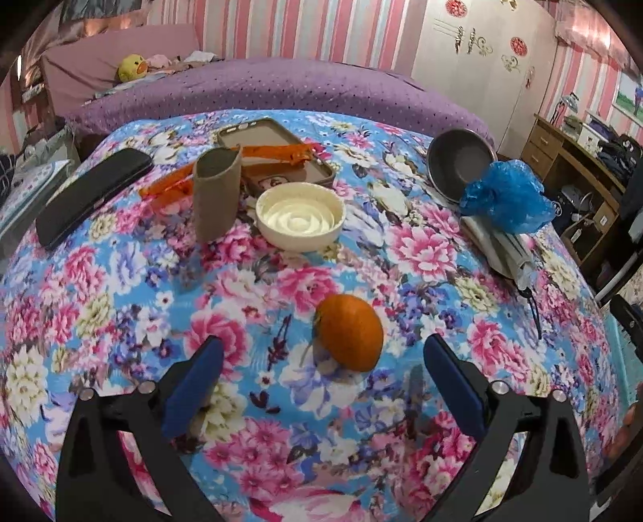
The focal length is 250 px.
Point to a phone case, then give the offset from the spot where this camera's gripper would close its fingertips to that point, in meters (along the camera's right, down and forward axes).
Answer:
(255, 135), offset (-0.077, -0.183, 0.121)

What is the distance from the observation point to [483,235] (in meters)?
0.172

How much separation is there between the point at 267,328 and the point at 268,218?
77 mm

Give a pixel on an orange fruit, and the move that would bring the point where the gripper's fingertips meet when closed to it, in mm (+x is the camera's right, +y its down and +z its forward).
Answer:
(349, 331), offset (12, -4, -23)

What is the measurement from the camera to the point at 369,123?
0.300 metres

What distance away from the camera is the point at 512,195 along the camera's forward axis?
14.2 cm

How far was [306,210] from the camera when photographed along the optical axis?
177 mm

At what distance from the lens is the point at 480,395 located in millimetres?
62

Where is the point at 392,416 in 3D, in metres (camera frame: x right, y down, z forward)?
(0.033, 0.073, 0.098)

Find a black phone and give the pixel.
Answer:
[91,195]

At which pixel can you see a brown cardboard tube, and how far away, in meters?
(216, 192), 0.130 meters

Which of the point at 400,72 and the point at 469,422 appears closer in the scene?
the point at 469,422

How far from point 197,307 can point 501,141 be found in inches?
117.48

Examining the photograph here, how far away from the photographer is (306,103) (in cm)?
73.0

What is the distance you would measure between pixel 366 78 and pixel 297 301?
1.208m

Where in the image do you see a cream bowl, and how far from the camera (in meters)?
[300,216], 0.175 meters

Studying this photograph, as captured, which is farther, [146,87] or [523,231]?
[146,87]

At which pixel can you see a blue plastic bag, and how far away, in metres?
(504, 198), 0.150 metres

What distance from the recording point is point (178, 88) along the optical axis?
2.210 feet

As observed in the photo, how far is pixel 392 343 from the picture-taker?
0.124 m

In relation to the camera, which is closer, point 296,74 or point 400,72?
point 296,74

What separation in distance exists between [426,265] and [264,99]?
0.839 meters

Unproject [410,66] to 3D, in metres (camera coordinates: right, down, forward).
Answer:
(0.787, -1.754, 1.573)
